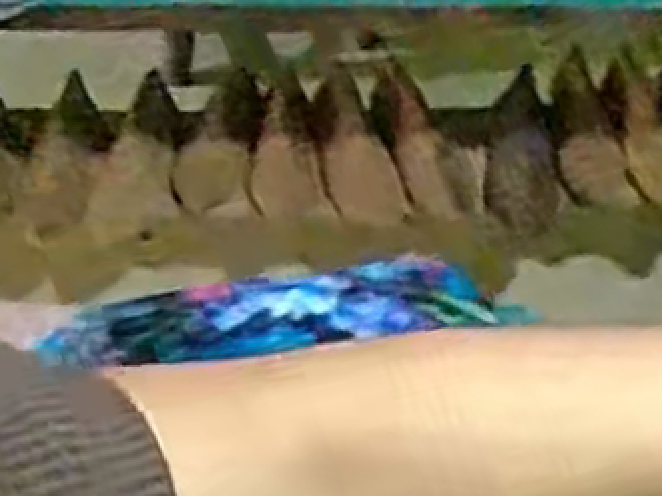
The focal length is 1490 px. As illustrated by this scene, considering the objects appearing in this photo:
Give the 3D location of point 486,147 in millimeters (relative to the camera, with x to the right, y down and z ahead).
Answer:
(175, -113, 1662)

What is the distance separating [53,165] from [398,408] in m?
1.302

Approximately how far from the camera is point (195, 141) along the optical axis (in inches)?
65.15

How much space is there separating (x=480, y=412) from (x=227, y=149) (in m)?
1.270

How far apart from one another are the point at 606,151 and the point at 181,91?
646 mm

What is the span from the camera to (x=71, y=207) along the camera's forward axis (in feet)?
5.358

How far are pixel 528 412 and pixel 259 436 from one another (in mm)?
76

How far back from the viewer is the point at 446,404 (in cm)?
39.1

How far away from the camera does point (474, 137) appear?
1.690 metres

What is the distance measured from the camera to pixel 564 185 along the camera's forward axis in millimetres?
1599

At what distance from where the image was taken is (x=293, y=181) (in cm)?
164.5

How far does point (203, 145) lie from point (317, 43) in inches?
12.76

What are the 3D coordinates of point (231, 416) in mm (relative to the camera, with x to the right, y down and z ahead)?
(-24, 41, 365)

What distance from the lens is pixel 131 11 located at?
4.169 ft

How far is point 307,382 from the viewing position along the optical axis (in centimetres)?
37.9

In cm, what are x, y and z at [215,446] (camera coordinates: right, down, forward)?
(-2.8, 4.8, 36.2)

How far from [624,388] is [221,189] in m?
1.271

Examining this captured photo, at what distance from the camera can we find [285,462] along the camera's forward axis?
37.2 cm
